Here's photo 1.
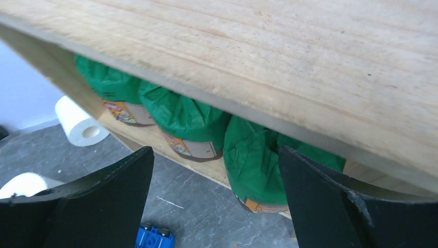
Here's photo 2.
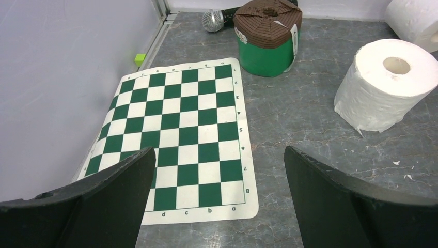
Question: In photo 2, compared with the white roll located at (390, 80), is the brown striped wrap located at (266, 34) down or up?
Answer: up

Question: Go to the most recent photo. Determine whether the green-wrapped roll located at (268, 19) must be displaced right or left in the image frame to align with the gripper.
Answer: left

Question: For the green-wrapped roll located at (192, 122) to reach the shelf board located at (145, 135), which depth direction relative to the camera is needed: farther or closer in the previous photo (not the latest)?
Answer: farther

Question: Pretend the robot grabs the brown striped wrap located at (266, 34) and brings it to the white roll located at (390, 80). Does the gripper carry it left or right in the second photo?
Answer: right

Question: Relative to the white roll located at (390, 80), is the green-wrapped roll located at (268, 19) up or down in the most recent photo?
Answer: up

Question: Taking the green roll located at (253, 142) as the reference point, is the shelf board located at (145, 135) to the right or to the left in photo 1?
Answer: left

